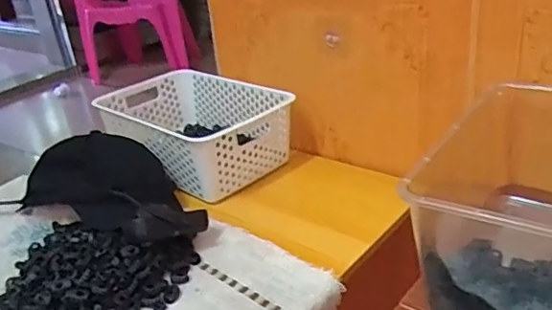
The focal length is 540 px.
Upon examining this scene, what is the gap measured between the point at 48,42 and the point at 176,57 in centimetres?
63.8

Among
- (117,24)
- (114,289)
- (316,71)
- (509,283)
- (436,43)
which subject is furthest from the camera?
(117,24)

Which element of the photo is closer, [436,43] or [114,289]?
[114,289]

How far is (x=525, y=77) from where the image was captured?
0.63 meters

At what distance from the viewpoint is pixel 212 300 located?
0.60 m

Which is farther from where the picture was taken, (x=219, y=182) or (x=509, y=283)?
(x=219, y=182)

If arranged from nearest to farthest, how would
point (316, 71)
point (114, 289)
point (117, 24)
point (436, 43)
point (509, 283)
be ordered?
point (509, 283)
point (114, 289)
point (436, 43)
point (316, 71)
point (117, 24)

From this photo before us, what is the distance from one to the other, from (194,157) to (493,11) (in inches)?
16.49

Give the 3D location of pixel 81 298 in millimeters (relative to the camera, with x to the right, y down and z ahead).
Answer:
(-209, 156, 578)

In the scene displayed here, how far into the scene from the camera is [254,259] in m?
0.65

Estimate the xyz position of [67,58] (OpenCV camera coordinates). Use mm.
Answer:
(-1066, -493, 2738)

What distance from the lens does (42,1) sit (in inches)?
101.78

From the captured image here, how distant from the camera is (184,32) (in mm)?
2660

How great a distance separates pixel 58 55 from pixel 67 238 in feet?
7.59

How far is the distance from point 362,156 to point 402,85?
138mm

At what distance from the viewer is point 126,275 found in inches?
23.68

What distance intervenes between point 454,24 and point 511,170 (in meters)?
0.20

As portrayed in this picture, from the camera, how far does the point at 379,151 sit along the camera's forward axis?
79.7 centimetres

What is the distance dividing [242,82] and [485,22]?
39.6cm

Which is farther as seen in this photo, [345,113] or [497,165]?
[345,113]

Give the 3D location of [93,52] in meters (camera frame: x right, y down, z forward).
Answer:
(-0.896, -0.506, 2.627)

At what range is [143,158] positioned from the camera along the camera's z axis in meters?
0.78

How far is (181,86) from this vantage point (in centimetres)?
98.2
